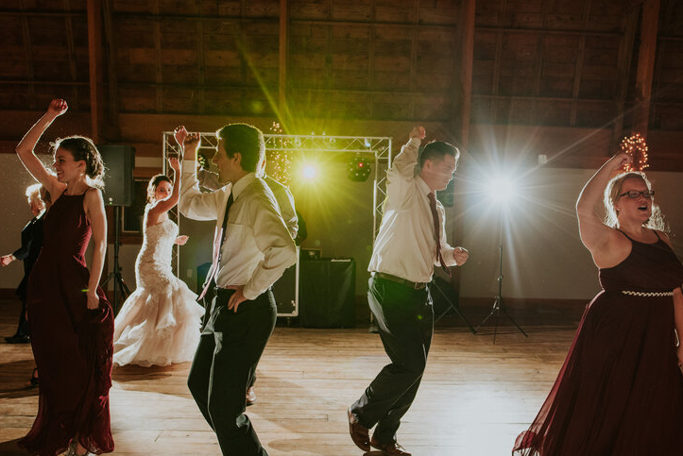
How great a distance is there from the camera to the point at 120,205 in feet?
22.1

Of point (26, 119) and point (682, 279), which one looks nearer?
point (682, 279)

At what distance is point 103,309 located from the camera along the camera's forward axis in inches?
115

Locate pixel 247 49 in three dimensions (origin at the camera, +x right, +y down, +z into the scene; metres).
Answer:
(-1.55, -2.93, 9.01)

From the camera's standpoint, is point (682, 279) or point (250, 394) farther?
point (250, 394)

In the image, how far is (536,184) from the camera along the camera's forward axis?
31.1 feet

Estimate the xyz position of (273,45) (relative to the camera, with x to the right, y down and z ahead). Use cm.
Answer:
(-112, -300, 904)

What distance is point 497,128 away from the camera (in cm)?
940

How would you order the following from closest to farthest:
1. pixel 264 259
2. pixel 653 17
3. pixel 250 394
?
1. pixel 264 259
2. pixel 250 394
3. pixel 653 17

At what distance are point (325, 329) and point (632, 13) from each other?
693cm

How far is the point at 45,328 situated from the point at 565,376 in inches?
102

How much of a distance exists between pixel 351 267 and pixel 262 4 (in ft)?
15.3

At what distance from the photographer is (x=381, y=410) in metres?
3.11

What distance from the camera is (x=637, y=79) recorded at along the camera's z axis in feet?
28.8

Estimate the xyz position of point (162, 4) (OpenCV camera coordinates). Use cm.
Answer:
(-286, -357, 880)

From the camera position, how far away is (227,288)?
2.39m

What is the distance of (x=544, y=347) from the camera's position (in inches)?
242

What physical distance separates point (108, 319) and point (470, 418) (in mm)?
2481

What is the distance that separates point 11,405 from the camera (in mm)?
3914

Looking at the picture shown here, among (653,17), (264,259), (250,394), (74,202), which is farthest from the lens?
(653,17)

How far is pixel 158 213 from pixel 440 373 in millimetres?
2916

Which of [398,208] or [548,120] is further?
[548,120]

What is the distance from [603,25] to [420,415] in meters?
7.83
